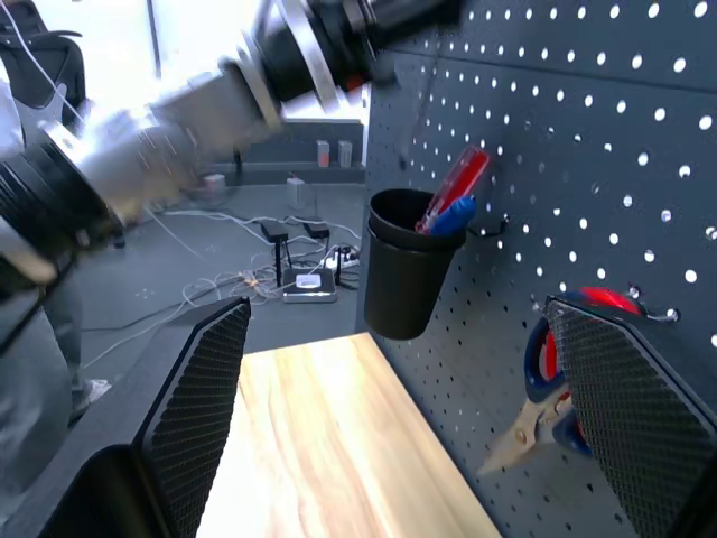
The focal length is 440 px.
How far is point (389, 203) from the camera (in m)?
0.353
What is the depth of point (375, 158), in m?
0.552
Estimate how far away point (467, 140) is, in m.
0.358
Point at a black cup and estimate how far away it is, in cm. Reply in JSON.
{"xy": [409, 262], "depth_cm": 31.9}
